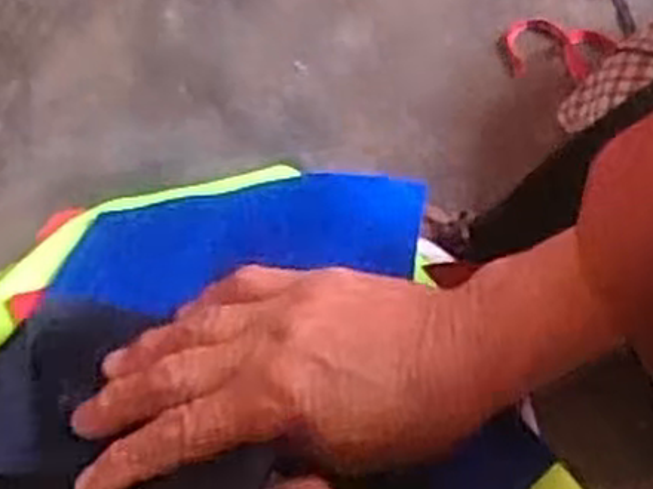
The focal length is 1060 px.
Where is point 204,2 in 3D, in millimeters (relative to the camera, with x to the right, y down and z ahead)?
(-116, -244, 1115)

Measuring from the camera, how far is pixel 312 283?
42.5cm

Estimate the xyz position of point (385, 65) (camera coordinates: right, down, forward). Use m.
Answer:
(0.057, -0.171, 1.031)

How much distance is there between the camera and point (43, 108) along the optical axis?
43.55 inches

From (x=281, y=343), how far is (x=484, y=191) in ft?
1.795

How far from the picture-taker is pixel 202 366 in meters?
0.412

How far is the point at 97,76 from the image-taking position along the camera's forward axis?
3.635 feet

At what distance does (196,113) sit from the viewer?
103.9 centimetres

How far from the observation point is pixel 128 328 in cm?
46.1

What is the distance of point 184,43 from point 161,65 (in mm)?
31

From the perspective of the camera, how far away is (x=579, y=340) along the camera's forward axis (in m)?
0.382

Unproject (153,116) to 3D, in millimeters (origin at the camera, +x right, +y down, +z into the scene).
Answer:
(-152, -121, 1051)

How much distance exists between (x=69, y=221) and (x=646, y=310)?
0.915 feet

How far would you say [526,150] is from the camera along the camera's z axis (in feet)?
3.069

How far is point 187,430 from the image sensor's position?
1.324ft
